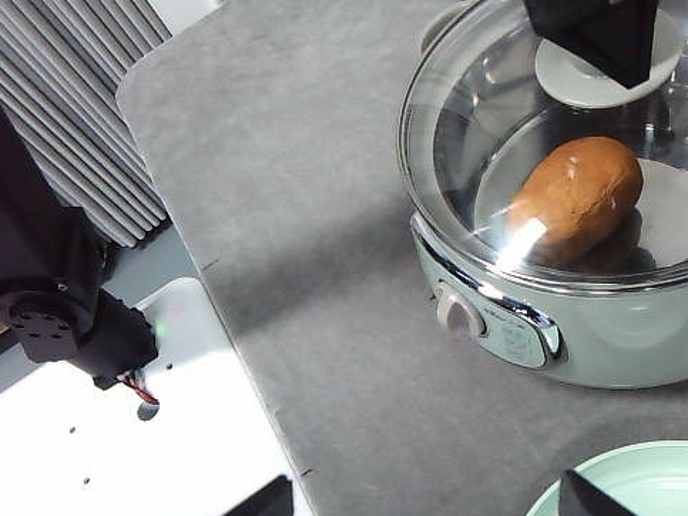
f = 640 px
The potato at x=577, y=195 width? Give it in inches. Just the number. 3.1
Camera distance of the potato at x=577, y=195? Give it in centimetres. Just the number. 37.1
